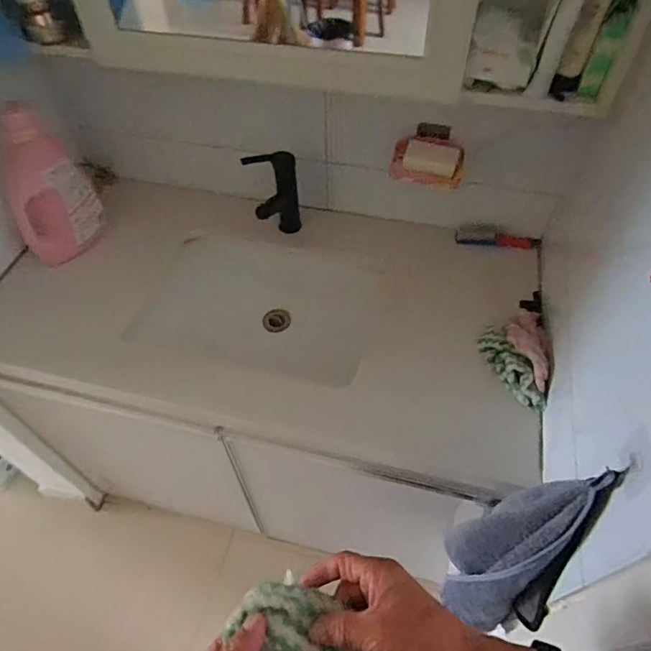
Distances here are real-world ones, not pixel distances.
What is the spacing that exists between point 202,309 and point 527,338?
0.666 meters

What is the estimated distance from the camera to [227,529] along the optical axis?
147.8cm

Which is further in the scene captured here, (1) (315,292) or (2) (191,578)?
(2) (191,578)

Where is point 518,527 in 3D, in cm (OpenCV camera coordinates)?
(23.4, 24.5, 59.5)

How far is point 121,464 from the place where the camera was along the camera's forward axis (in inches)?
57.80

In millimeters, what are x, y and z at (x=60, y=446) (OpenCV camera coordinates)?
(-749, 342, 1391)

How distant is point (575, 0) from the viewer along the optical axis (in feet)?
2.101

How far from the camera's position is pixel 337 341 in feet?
3.472

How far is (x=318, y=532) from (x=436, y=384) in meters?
0.622

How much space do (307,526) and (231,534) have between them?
296 mm

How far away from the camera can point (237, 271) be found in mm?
1101

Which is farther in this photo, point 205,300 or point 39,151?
point 205,300

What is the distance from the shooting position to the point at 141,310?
1.042 metres

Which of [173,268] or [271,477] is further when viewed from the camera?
[271,477]

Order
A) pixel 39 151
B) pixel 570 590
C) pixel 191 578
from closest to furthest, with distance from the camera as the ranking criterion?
1. pixel 570 590
2. pixel 39 151
3. pixel 191 578

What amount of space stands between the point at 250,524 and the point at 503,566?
96.3 cm

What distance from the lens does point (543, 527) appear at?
563mm

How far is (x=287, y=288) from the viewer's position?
110.2 cm

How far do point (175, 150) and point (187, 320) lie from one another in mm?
369

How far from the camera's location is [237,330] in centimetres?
108.9

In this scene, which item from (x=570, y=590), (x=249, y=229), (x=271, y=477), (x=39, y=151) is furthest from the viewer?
(x=271, y=477)

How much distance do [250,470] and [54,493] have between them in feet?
2.003

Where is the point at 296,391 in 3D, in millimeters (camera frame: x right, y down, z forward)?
(-62, 141, 1045)
